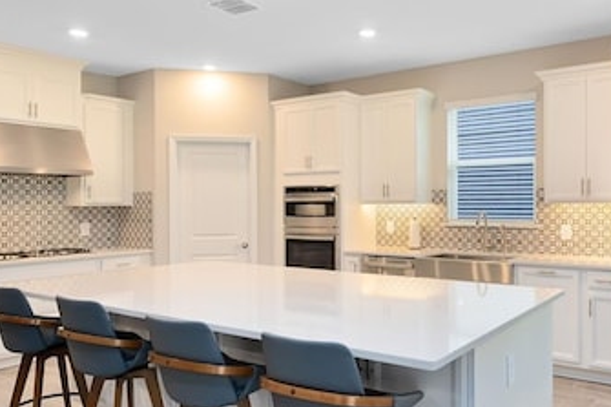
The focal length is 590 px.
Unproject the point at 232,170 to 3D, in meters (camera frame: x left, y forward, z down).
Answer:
(0.72, 6.06, -0.33)

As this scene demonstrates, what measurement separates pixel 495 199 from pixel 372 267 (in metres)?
1.29

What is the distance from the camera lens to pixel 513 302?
8.29ft

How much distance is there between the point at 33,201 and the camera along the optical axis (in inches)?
228

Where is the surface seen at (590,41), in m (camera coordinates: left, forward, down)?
(-2.33, 4.55, -1.33)

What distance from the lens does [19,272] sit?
5.01m

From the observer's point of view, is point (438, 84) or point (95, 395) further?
point (438, 84)

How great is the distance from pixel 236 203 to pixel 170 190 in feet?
2.12

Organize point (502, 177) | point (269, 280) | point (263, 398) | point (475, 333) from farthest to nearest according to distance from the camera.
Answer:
point (502, 177), point (269, 280), point (263, 398), point (475, 333)

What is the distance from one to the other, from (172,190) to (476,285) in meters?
3.65

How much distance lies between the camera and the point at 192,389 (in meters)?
2.26

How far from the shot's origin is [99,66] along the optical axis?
594 centimetres

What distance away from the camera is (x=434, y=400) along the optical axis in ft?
7.09

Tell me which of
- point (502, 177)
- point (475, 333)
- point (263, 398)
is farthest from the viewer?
point (502, 177)

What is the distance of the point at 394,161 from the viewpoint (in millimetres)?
5536

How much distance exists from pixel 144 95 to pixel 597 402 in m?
4.85

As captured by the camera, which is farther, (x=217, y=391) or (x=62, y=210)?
(x=62, y=210)

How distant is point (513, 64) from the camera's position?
5040 millimetres

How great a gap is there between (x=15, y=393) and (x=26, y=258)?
2.05 meters

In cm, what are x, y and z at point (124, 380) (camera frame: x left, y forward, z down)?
(82, 283, 82)

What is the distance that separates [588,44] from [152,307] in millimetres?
3956

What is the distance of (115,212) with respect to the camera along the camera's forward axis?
644 centimetres

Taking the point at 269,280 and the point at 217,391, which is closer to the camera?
the point at 217,391
